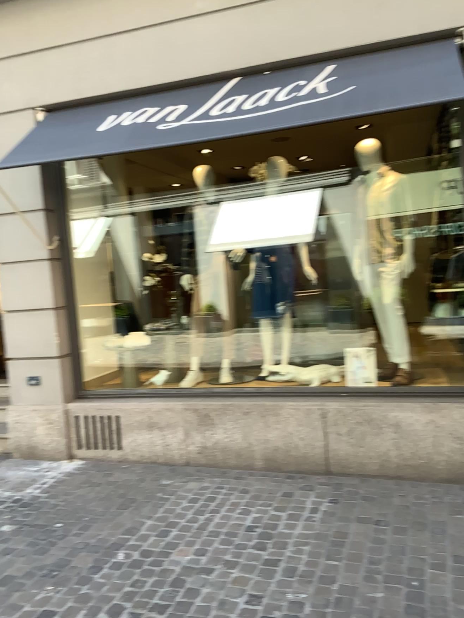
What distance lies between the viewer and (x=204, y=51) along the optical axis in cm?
410

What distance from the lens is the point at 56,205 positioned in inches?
184

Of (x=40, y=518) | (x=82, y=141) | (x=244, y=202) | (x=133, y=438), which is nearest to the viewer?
(x=40, y=518)

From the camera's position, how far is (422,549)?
300 centimetres

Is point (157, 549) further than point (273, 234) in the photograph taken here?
No

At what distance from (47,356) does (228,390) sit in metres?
1.56

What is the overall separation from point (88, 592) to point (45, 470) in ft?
6.00

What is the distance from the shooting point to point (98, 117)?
4167mm

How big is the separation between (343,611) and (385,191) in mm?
3066

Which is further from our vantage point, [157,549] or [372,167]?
[372,167]

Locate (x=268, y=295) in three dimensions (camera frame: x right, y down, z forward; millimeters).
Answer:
(301, -112, 4659)

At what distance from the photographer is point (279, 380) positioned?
4518 mm

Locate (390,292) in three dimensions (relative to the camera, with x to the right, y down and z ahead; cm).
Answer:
(122, -13, 438)

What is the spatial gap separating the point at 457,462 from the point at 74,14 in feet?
14.2

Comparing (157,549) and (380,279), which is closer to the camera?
(157,549)

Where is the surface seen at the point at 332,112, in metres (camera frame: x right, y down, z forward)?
(0.61, -1.19, 3.43)

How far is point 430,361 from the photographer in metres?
4.70

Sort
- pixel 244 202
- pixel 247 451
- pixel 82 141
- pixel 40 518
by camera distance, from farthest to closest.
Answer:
1. pixel 244 202
2. pixel 247 451
3. pixel 82 141
4. pixel 40 518

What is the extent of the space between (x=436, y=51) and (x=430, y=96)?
0.48 meters

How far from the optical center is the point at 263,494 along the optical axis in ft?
12.5

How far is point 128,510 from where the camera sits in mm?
3692

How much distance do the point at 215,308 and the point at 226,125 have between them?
1774 mm

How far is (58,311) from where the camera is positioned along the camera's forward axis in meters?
4.75
